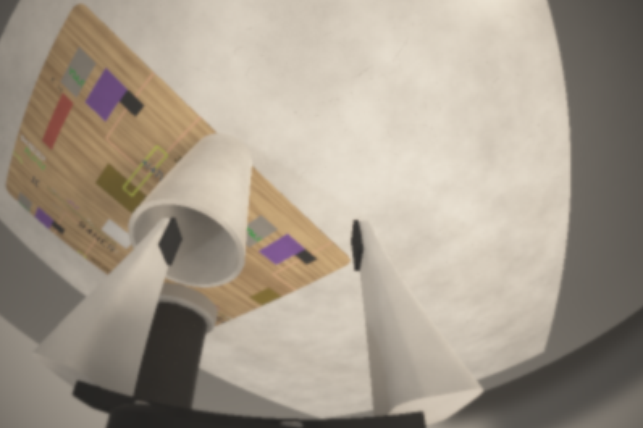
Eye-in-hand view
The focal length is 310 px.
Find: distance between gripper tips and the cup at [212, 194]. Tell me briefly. Estimated at 33 mm.
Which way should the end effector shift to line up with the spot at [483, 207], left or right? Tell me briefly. It's right for the spot at [483, 207].
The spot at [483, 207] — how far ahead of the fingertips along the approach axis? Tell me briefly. 97 mm from the fingertips.
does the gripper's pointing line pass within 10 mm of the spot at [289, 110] No
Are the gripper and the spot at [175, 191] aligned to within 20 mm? No
